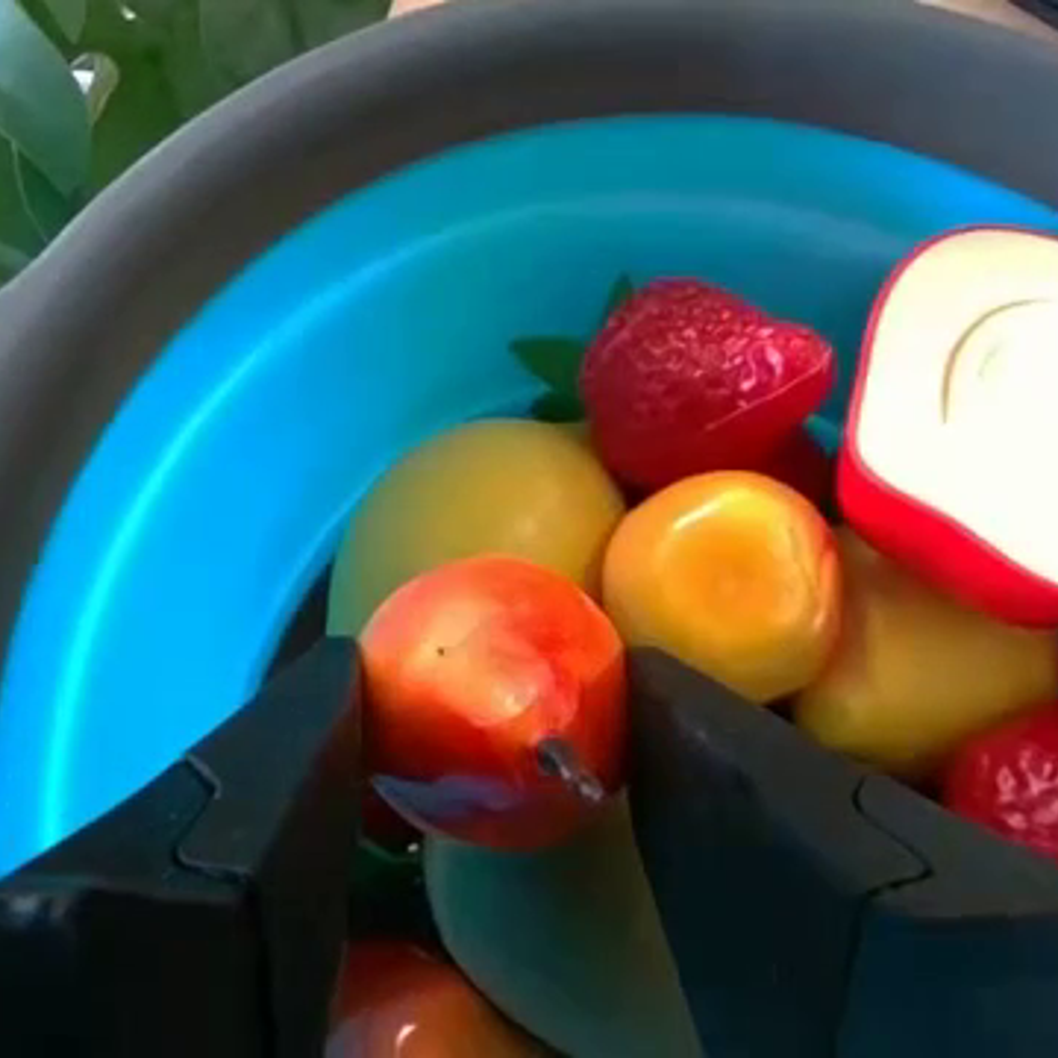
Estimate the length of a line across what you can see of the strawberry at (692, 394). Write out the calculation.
Physical size ≈ 3.1 cm
Endpoints: (588, 348), (790, 438)
Size in pixels = sqrt((790 - 588)^2 + (438 - 348)^2) = 221 px
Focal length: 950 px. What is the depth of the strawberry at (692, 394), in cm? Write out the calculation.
Distance from the camera = focal length * physical size / size in pixels = 950 * 3.1 / 221 = 13.3 cm
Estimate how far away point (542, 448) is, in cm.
13.9
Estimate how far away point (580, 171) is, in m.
0.138
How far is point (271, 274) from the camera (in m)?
0.121
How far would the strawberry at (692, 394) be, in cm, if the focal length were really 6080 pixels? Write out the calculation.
Distance from the camera = focal length * physical size / size in pixels = 6080 * 3.1 / 221 = 85.3 cm
